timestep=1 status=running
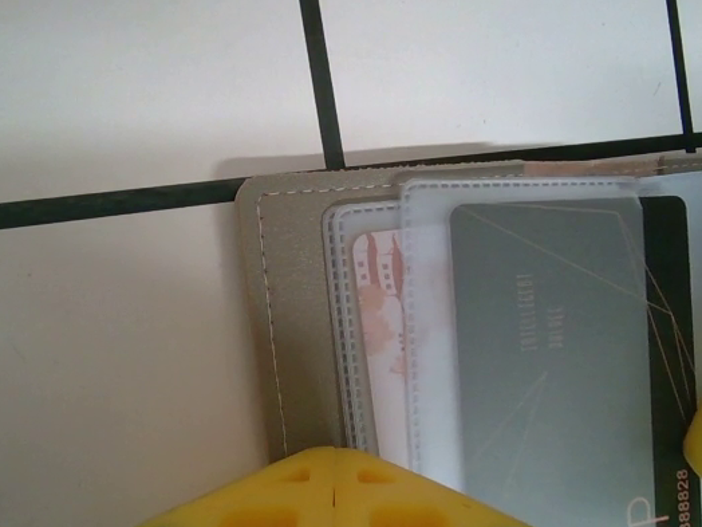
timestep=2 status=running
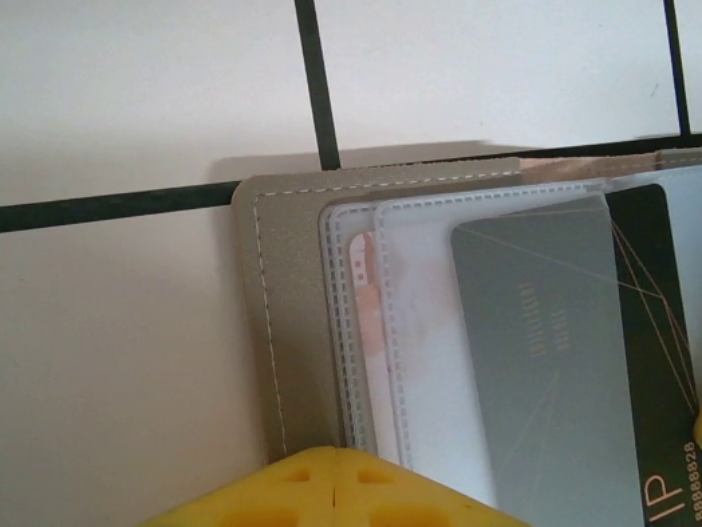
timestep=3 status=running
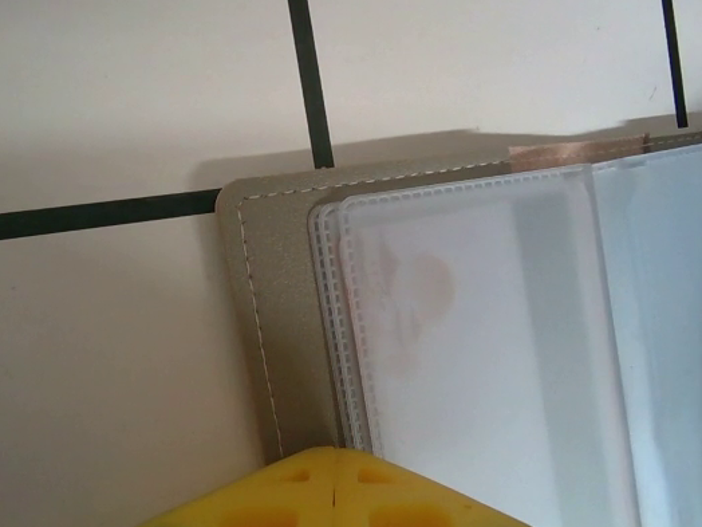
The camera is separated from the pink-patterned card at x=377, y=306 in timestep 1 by 9.2 cm.
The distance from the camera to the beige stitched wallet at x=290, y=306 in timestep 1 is 9.0 cm.
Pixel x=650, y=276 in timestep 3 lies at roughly 12.4 cm from the camera.
